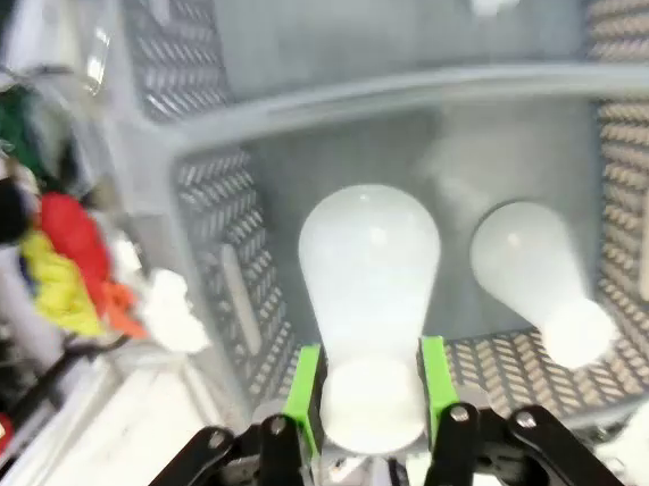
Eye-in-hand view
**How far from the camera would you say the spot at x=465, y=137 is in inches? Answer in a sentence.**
From the look of it, the spot at x=465, y=137 is 11.5 inches from the camera.

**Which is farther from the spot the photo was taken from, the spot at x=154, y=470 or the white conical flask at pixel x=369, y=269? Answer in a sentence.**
In terms of distance to the camera, between the spot at x=154, y=470 and the white conical flask at pixel x=369, y=269 the larger belongs to the spot at x=154, y=470.

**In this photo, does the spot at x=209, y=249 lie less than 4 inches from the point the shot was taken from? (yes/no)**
No.

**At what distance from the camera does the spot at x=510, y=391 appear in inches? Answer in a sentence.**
From the lens, the spot at x=510, y=391 is about 10.8 inches away.

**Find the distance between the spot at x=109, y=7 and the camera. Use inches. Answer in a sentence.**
From the look of it, the spot at x=109, y=7 is 6.9 inches from the camera.

